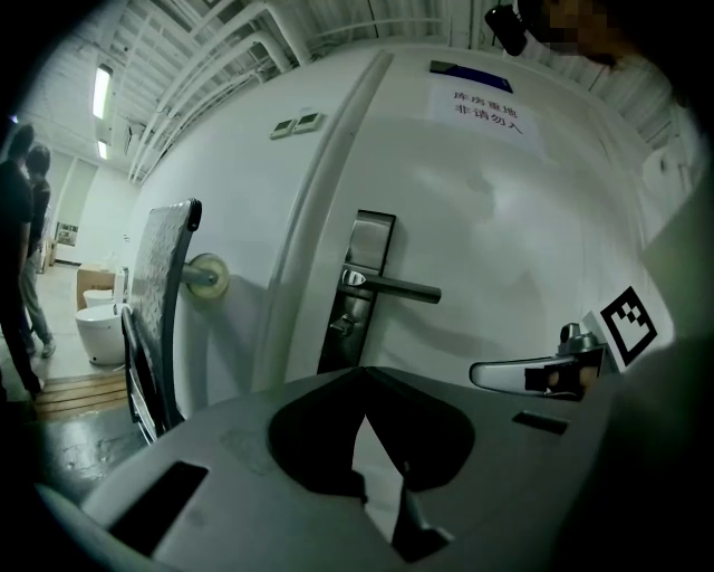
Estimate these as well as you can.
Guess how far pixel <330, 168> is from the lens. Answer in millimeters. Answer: 337 millimetres
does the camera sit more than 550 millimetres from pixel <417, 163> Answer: no
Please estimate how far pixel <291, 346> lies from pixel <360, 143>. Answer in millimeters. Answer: 460 millimetres
